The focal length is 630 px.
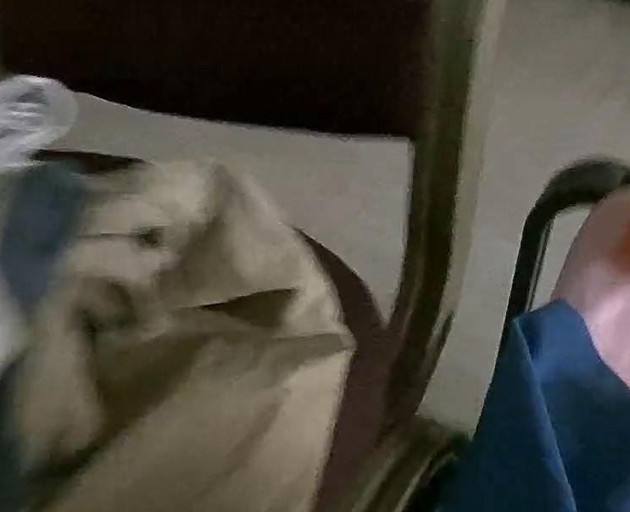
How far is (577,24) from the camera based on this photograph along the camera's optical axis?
1645 millimetres

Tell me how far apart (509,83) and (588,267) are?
3.774 feet

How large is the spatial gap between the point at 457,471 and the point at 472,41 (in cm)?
16.6

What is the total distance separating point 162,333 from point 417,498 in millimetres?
112

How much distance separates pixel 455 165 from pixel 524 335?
0.258 feet

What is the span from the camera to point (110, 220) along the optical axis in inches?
6.96

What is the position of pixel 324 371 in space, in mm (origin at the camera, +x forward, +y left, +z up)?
(207, -3, -38)

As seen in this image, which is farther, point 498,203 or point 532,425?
point 498,203

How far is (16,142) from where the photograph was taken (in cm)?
17.9

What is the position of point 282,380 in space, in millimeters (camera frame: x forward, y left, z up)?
(200, 11, -39)

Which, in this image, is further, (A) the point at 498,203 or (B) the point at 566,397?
(A) the point at 498,203

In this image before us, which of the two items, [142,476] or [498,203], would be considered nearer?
[142,476]

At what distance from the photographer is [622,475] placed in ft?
0.688

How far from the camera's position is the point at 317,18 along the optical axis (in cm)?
25.5

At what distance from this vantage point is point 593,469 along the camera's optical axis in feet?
0.705

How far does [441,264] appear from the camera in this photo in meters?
0.268

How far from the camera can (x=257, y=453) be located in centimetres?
18.6
